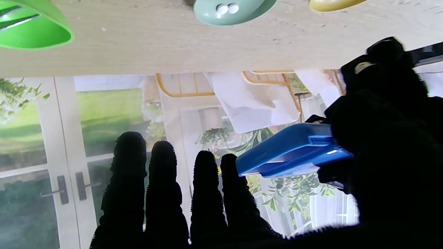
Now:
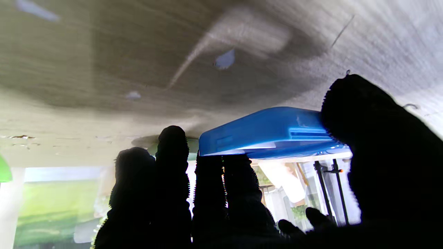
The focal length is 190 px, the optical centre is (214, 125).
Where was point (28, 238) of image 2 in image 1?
[93, 137]
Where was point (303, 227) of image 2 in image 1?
hidden
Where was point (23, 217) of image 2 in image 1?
[85, 121]
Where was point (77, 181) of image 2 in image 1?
[121, 89]
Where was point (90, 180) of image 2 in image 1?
[132, 88]
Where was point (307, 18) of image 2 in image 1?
out of view
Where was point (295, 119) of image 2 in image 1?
moved
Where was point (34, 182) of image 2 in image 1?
[85, 91]
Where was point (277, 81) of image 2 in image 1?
out of view
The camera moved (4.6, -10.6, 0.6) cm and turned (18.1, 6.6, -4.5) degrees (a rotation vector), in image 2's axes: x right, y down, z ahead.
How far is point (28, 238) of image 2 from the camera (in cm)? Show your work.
In image 1: (93, 137)
Lens distortion: too large to triangulate
Estimated depth ≈ 41.9 cm
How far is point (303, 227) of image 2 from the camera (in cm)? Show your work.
In image 1: hidden, so can't triangulate
Estimated depth ≈ 78.3 cm
